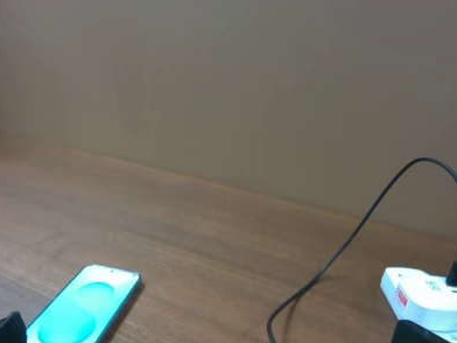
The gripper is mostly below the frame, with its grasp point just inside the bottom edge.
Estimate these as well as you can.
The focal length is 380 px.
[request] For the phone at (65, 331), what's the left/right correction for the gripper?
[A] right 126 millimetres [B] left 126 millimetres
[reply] B
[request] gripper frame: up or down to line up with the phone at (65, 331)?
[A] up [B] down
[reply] B
